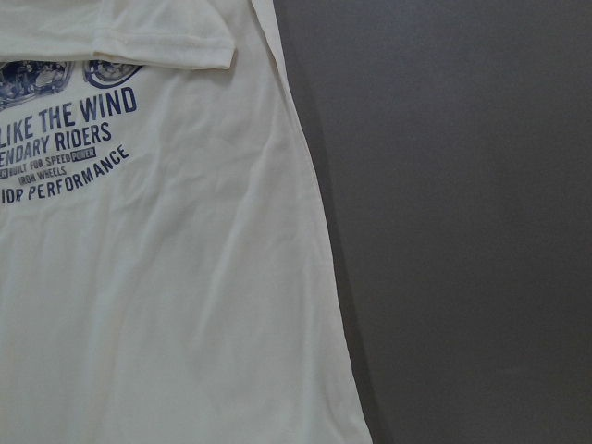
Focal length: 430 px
nearer to lens (the point at <43, 213> / the point at <541, 258>): The point at <541, 258>
camera range to the point at <205, 370>: 0.261 m
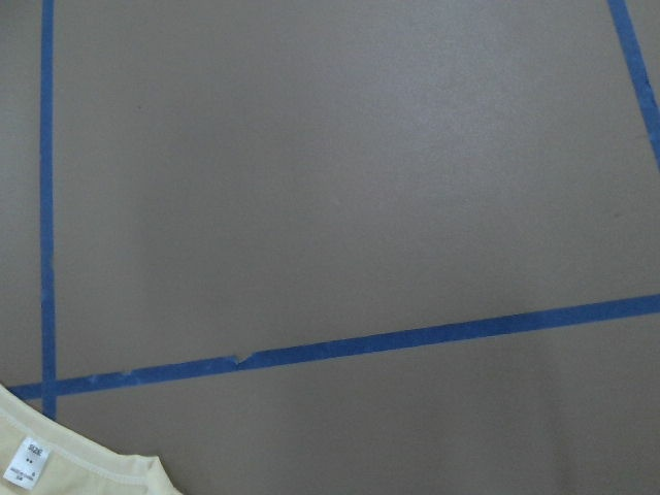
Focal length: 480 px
camera range to the point at <525, 217>: 0.282 m
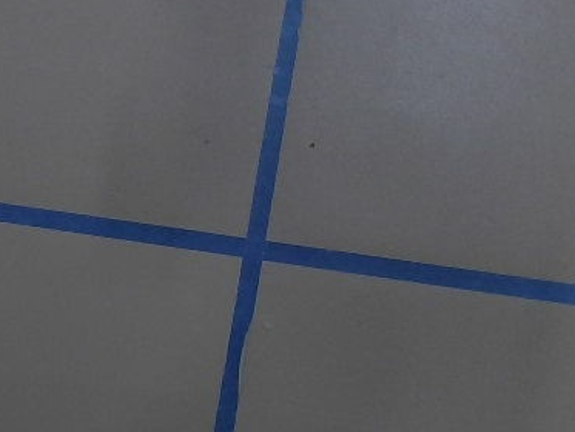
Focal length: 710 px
camera range to the point at <17, 255>: 0.363 m
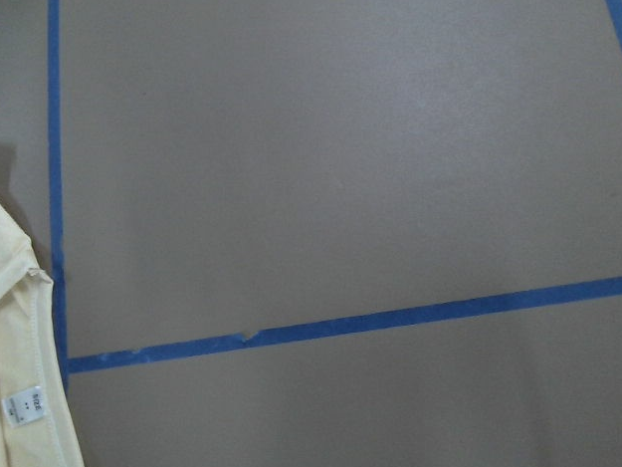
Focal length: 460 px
camera range to the point at <120, 393>: 0.296 m
